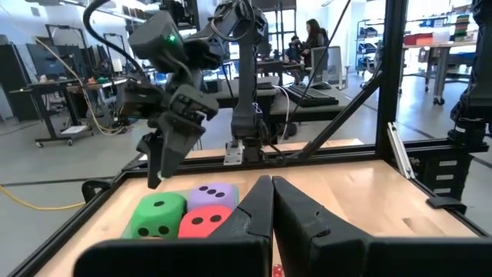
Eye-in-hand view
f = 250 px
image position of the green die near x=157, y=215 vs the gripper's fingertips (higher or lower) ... lower
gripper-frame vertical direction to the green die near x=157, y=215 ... down
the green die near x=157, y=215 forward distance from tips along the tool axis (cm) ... 23.2
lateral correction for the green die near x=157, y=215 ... left
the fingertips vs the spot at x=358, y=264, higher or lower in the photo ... higher
